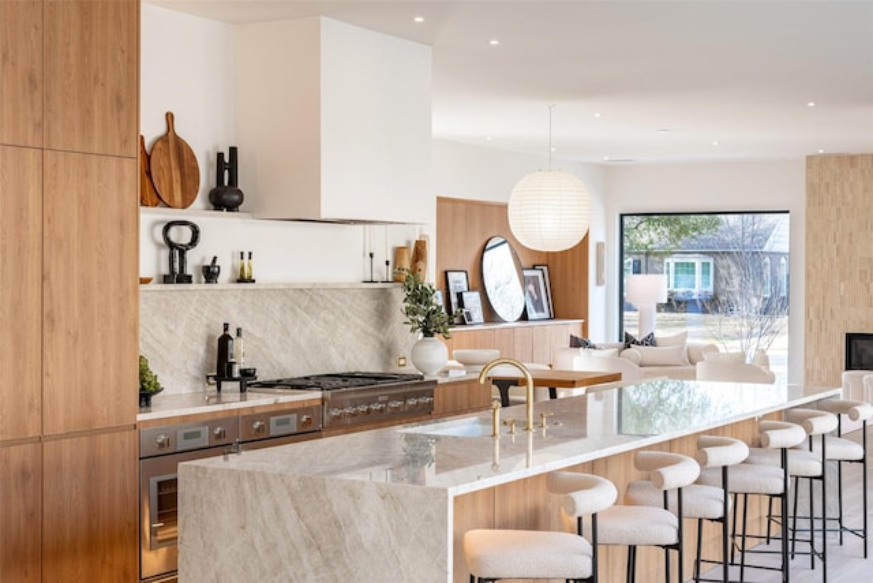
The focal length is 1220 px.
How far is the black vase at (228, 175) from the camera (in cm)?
687.5
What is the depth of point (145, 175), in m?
6.492
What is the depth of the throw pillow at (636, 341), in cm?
1358.6
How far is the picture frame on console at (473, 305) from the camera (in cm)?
1373.4
